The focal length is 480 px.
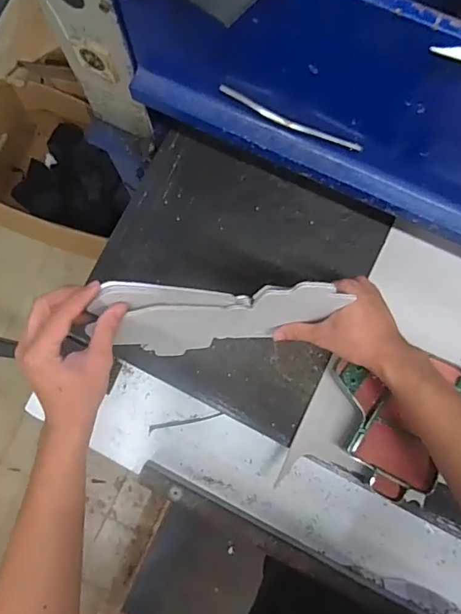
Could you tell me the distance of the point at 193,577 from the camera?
4.525ft

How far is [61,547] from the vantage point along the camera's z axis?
0.416 metres

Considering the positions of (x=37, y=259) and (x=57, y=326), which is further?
(x=37, y=259)

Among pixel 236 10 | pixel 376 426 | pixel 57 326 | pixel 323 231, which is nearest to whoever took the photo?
pixel 236 10

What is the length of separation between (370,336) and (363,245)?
173 millimetres

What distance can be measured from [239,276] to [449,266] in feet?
0.827

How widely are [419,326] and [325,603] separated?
34.1 centimetres

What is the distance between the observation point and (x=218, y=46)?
472 millimetres

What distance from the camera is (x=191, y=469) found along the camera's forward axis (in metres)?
0.611

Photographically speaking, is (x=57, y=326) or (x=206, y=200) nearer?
(x=57, y=326)

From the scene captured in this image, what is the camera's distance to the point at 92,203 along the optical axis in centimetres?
143.7

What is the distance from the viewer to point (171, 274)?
0.611m

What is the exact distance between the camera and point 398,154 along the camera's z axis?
18.02 inches

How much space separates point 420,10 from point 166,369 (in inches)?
17.59

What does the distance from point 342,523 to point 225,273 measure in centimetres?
33.9

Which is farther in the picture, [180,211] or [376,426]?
[180,211]

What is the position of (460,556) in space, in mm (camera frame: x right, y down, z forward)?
(270, 294, 581)

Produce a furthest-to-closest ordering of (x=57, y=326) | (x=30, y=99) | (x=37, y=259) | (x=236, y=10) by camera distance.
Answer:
(x=37, y=259) → (x=30, y=99) → (x=57, y=326) → (x=236, y=10)

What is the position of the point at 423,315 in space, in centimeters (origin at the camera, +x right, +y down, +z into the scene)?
(23.7, 1.1, 60.4)

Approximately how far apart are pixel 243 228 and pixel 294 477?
32.0 centimetres

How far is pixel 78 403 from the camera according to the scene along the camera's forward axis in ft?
1.437

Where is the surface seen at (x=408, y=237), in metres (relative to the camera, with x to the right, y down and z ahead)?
(0.219, -0.086, 0.608)

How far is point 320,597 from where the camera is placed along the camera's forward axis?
1.835ft
